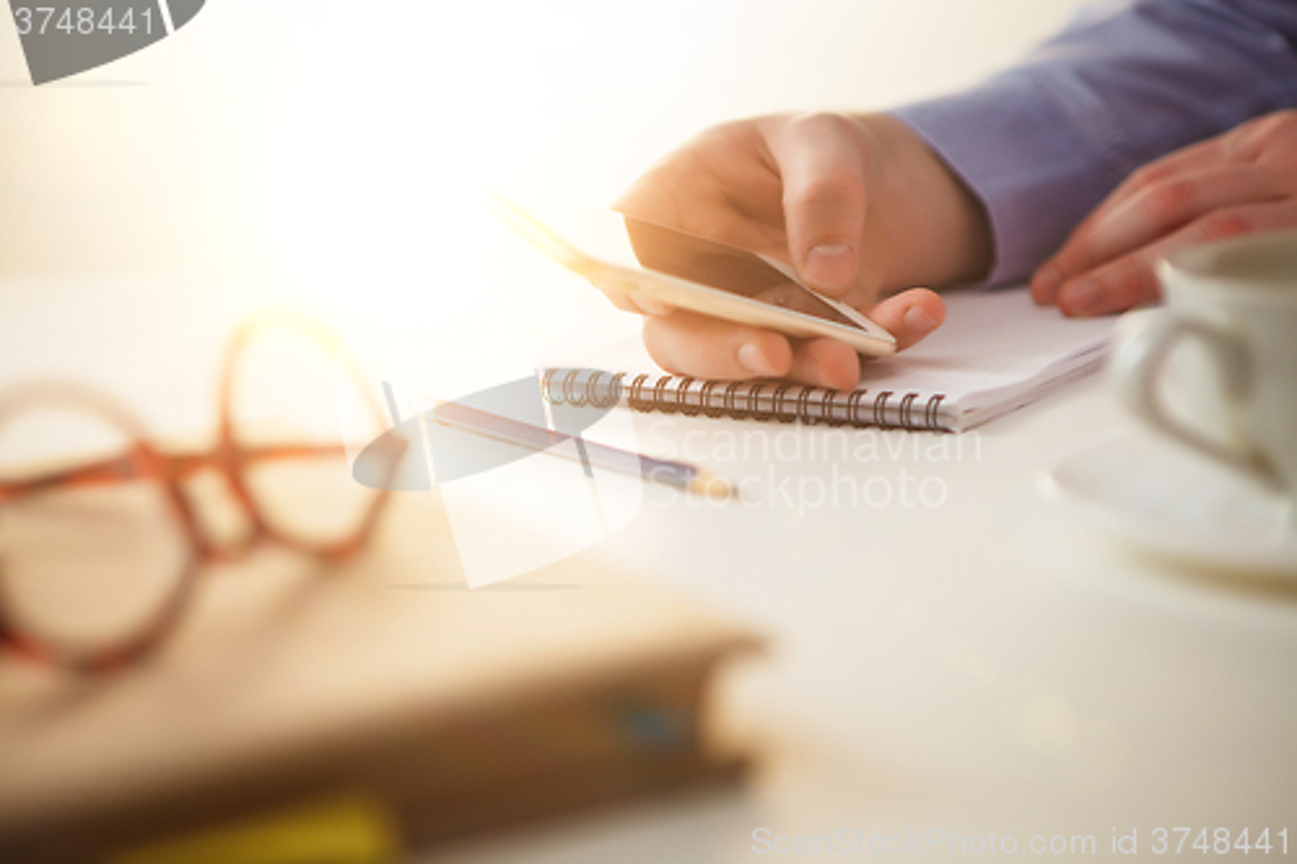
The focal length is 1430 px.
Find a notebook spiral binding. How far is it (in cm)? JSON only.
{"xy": [743, 400], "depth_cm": 47.2}
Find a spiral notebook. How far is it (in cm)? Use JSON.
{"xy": [885, 393], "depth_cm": 44.2}
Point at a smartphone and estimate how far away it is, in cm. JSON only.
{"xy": [704, 294], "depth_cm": 41.7}
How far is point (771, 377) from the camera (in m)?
0.475
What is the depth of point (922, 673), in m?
0.310
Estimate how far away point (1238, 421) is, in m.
0.326
